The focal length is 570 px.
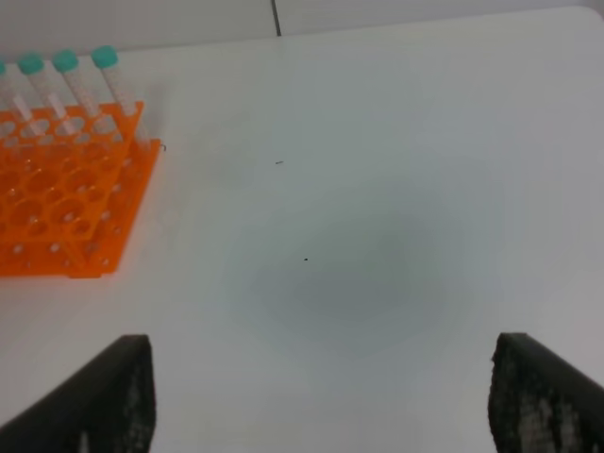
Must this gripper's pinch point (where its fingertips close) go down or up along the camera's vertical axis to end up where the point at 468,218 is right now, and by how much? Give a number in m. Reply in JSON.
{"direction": "up", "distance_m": 0.040}

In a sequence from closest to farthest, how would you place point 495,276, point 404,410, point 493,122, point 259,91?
1. point 404,410
2. point 495,276
3. point 493,122
4. point 259,91

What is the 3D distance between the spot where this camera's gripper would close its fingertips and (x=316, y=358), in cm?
29.3

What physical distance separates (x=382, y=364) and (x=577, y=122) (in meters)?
0.307

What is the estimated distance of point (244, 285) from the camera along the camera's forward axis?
0.458 meters

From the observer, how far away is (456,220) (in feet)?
1.549

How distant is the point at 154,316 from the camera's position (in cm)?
45.0

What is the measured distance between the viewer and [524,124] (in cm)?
53.7

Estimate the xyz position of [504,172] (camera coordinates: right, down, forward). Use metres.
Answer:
(0.179, -0.050, 0.501)

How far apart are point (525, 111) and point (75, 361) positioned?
532 millimetres

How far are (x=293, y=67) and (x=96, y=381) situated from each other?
22.99 inches

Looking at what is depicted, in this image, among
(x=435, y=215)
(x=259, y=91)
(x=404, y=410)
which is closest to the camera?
(x=404, y=410)

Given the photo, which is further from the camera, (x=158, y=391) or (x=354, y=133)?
(x=354, y=133)

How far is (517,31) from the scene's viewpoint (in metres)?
0.636

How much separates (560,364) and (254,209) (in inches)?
16.37

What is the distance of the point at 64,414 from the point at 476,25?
665 mm

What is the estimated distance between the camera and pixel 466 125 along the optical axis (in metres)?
0.548

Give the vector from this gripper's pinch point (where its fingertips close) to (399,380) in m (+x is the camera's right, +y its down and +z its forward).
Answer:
(0.063, 0.072, 0.267)

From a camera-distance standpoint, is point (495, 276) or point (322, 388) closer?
point (322, 388)

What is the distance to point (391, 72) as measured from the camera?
62.1cm

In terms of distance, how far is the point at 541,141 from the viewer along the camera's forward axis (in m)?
0.519

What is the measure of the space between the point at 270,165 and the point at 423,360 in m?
0.246

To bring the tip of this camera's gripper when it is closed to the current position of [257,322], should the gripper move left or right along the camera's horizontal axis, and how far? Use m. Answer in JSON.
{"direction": "left", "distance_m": 0.038}

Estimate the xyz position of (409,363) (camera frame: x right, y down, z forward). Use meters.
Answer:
(0.075, 0.092, 0.394)

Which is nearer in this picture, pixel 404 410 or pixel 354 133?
pixel 404 410

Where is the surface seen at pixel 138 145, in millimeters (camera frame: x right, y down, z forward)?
(-154, -80, 541)

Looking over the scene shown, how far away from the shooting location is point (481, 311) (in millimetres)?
413
